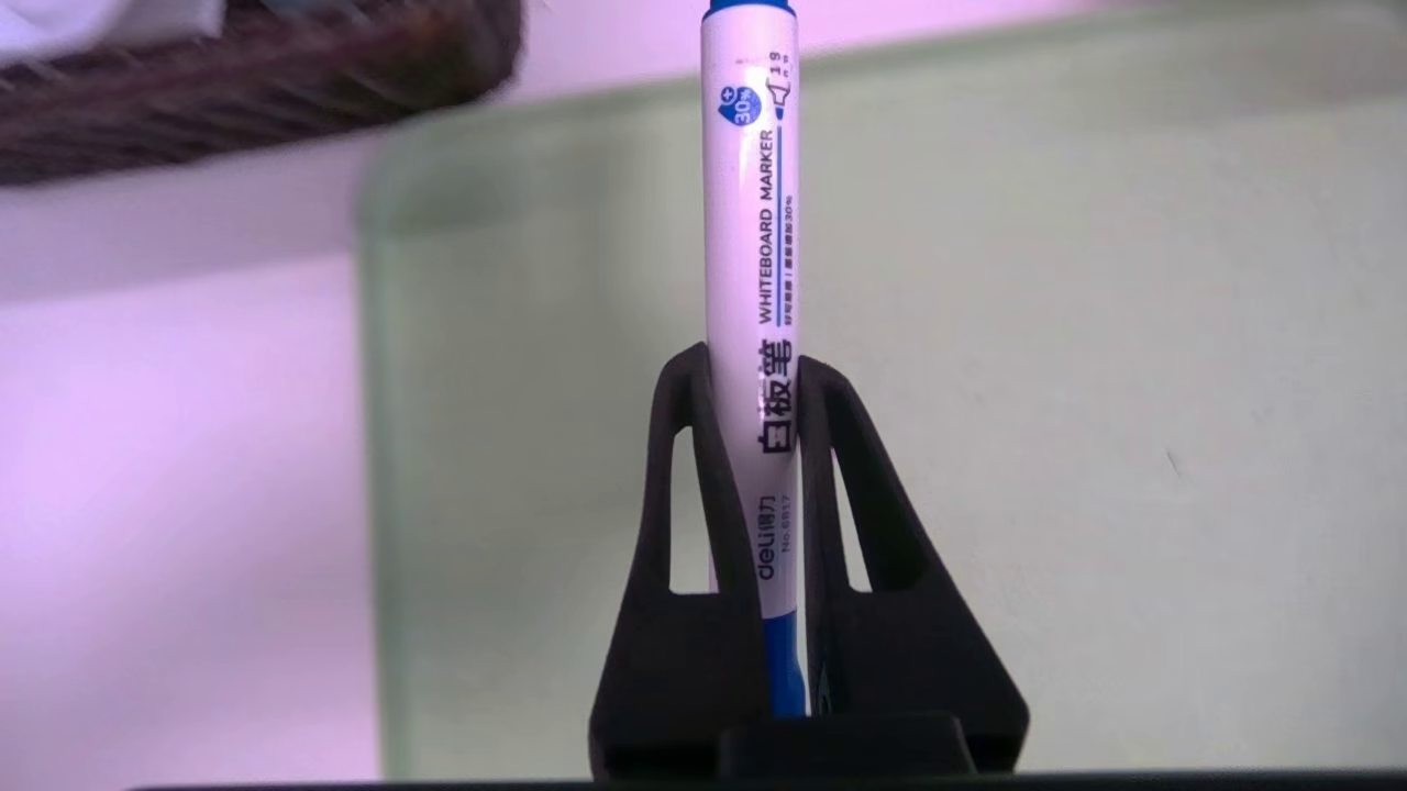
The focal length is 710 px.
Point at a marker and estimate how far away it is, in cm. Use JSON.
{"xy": [770, 97], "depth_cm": 10.9}
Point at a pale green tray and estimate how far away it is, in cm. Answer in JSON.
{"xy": [1106, 185], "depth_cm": 24.4}
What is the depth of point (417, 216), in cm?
27.5
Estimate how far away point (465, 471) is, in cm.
25.9
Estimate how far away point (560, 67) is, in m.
0.279
